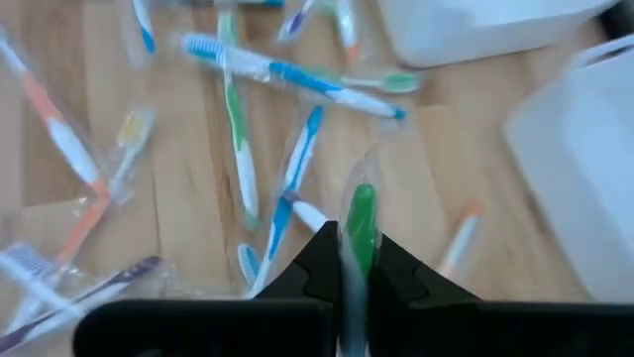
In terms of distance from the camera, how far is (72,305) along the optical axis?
0.20 meters

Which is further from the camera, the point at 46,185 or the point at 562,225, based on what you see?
the point at 562,225

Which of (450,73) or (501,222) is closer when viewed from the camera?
(501,222)

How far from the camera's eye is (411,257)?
3.04 inches

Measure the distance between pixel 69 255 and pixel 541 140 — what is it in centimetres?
35.2

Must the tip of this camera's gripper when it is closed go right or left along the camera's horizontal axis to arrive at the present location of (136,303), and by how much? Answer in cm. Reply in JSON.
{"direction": "left", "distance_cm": 3.1}

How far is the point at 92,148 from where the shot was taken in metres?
0.23

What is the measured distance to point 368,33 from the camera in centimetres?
28.8

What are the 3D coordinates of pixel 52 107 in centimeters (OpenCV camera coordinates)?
(-19.8, -5.5, 23.8)

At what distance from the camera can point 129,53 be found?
0.26m

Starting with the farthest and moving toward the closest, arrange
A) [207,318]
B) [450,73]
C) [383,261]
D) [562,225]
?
[450,73] > [562,225] > [383,261] > [207,318]

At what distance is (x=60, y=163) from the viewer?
0.23m

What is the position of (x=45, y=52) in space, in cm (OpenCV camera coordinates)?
(-21.8, -10.3, 25.4)

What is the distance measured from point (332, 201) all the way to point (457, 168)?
0.11 metres

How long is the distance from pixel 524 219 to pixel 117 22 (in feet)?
1.25

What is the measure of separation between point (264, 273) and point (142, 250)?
0.291 ft

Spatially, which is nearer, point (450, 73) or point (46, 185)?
point (46, 185)

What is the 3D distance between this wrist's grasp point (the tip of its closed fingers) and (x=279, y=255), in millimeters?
138

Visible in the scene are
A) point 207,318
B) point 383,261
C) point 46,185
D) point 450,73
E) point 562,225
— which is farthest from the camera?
point 450,73

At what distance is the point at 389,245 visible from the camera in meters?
0.09

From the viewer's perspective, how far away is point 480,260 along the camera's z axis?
254 mm

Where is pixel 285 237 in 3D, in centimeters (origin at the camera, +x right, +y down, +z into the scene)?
(-2.4, 4.3, 24.1)

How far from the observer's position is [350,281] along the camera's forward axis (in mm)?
80

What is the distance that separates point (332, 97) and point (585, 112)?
7.72 inches

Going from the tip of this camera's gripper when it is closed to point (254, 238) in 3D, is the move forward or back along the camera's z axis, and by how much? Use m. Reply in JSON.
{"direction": "forward", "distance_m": 0.129}

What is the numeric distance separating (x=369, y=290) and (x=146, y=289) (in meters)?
0.20

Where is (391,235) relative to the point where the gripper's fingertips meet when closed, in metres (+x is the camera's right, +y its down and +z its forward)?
(0.047, 0.024, 0.141)
